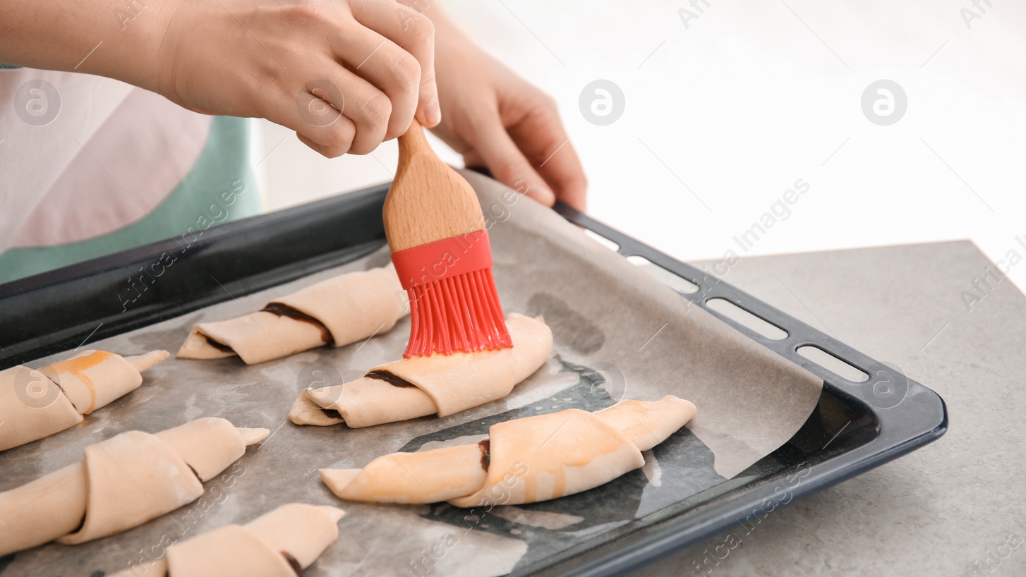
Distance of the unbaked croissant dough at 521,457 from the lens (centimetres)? About 44.1 cm
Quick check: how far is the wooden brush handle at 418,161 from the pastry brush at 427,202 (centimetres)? About 1.7 cm
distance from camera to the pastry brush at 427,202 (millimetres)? About 501 mm
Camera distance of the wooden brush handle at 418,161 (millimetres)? About 503 mm
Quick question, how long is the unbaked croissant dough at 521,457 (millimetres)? About 132 mm
